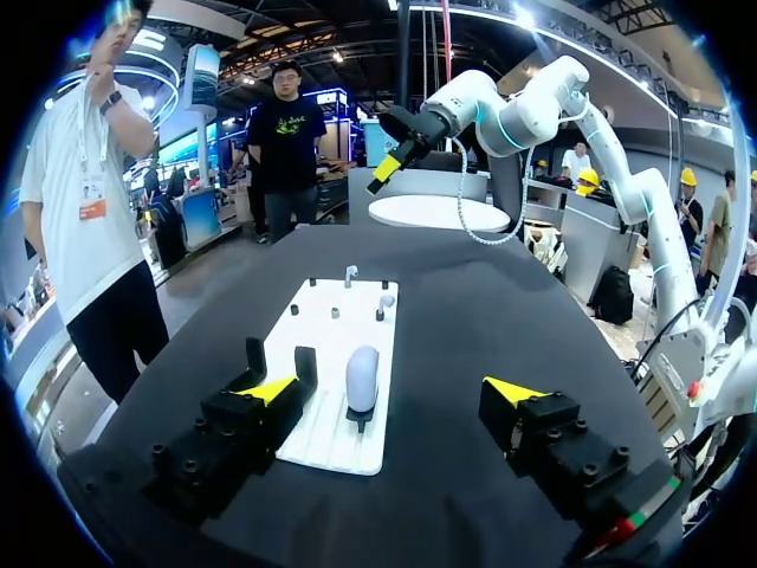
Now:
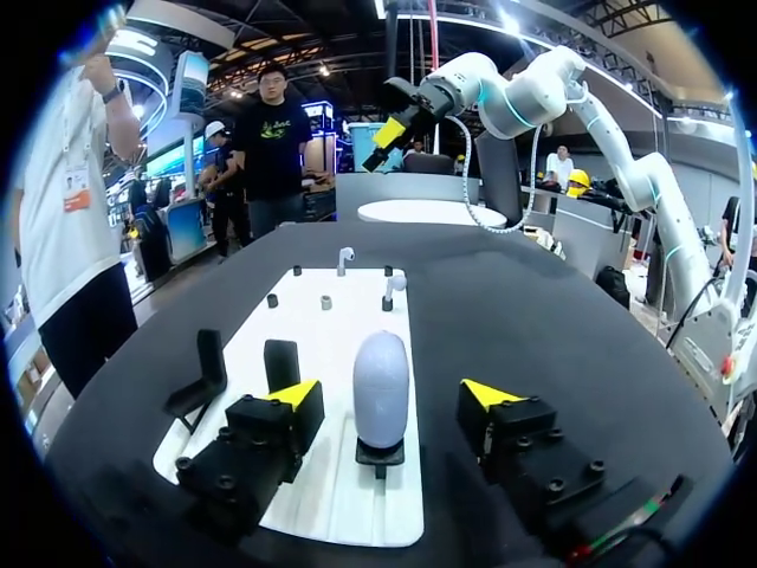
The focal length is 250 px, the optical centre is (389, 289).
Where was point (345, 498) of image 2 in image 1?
[340, 442]
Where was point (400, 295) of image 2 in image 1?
[390, 309]
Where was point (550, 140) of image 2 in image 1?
[568, 133]
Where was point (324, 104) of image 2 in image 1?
[338, 91]
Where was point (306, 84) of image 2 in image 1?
[320, 70]
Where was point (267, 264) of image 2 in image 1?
[287, 273]
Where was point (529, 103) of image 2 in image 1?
[520, 128]
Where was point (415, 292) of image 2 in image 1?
[406, 302]
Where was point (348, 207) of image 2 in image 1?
[359, 205]
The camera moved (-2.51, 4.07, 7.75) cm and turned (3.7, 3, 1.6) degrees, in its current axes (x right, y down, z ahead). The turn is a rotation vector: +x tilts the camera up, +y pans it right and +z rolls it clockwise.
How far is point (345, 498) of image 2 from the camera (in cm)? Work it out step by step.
In image 1: (340, 442)
Lens distortion: too large to triangulate
Estimated depth: about 8.2 cm
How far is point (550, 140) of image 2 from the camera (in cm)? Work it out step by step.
In image 1: (568, 133)
Lens distortion: too large to triangulate
Estimated depth: about 417.2 cm
